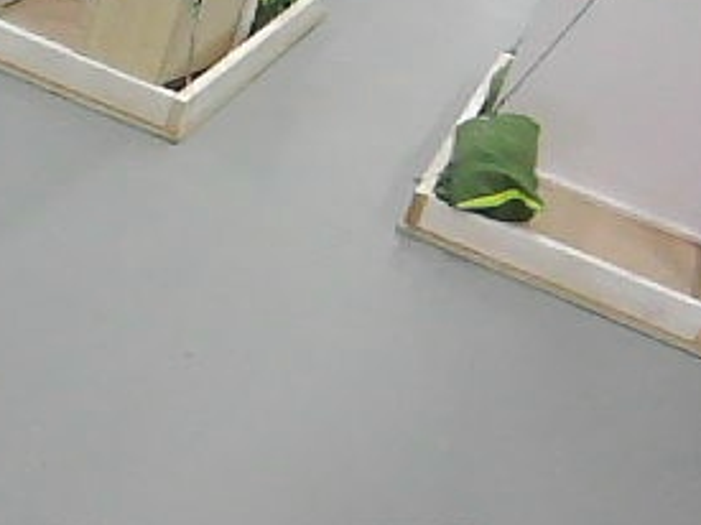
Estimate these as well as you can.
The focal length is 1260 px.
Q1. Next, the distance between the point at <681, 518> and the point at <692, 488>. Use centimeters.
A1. 9.8

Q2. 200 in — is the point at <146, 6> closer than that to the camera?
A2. yes

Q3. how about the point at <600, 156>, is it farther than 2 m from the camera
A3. yes

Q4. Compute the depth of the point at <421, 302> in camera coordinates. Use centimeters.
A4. 240.7

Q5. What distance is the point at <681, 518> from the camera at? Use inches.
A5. 81.5

